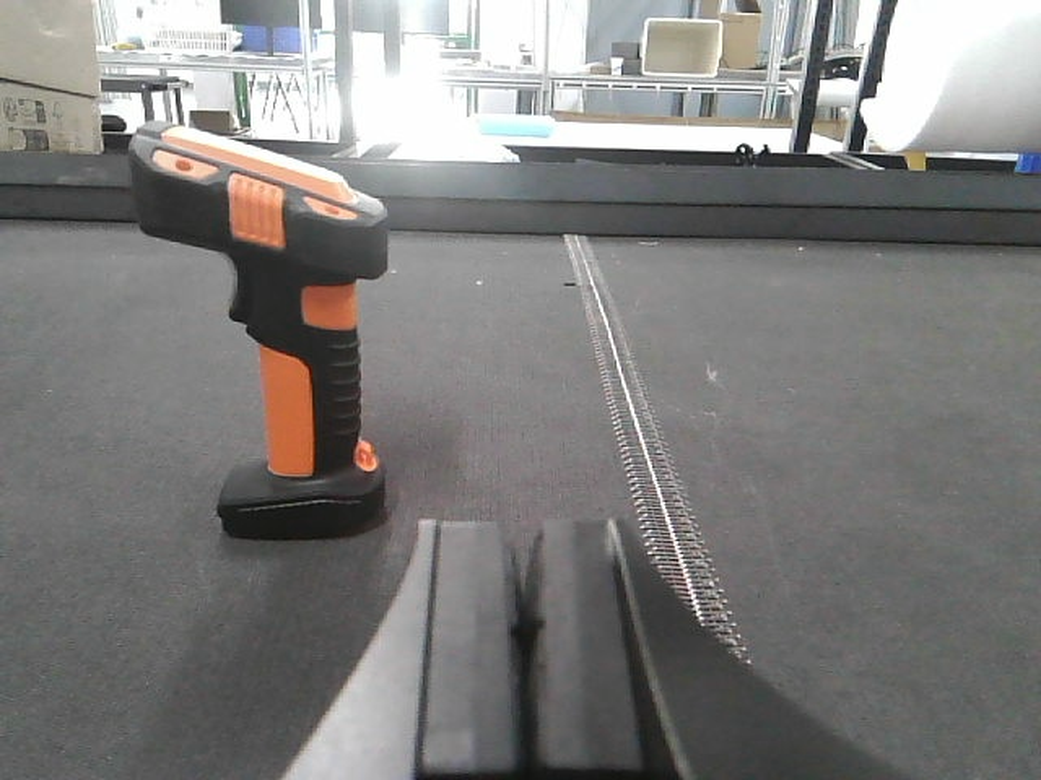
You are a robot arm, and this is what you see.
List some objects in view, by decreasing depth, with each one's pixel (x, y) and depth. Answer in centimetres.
cardboard box: [49, 44]; 105.3 cm
cardboard box: [31, 119]; 103.0 cm
orange black cordless tool: [296, 239]; 33.1 cm

